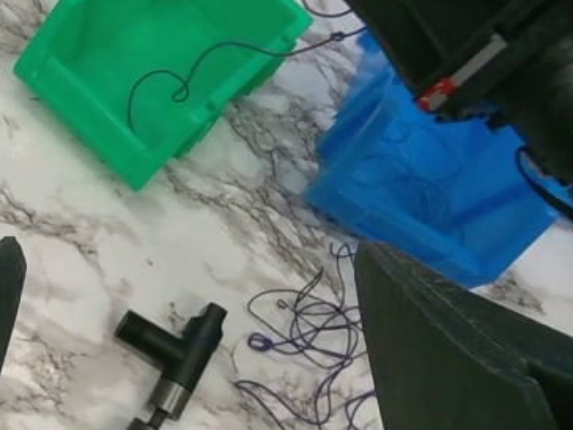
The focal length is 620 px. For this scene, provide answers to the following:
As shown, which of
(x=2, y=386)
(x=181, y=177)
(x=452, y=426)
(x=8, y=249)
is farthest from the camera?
(x=181, y=177)

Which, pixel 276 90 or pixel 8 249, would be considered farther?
pixel 276 90

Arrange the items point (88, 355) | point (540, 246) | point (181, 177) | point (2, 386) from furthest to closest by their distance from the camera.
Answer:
point (540, 246)
point (181, 177)
point (88, 355)
point (2, 386)

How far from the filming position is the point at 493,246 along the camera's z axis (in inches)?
18.91

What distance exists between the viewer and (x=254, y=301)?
0.448 metres

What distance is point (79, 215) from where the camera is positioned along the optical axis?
16.17 inches

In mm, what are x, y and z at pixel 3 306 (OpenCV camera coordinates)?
(-61, 20, 129)

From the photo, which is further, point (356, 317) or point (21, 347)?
point (356, 317)

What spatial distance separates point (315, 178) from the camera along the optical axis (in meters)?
0.509

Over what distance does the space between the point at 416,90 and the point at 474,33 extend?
38mm

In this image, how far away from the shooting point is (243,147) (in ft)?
1.602

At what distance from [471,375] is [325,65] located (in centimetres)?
49.1

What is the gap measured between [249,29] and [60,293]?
9.87 inches

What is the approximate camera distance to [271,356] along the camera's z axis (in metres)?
0.441

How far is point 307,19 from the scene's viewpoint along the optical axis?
455mm

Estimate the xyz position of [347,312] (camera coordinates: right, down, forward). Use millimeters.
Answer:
(45, 74, 480)

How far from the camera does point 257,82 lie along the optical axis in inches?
19.08

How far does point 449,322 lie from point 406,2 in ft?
0.861

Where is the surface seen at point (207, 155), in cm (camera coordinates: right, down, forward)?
(-6.2, -4.6, 47.1)

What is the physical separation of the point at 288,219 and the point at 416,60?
0.192 m

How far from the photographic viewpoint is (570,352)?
87 mm

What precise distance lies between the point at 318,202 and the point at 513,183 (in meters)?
0.155

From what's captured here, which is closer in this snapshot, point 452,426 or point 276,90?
point 452,426
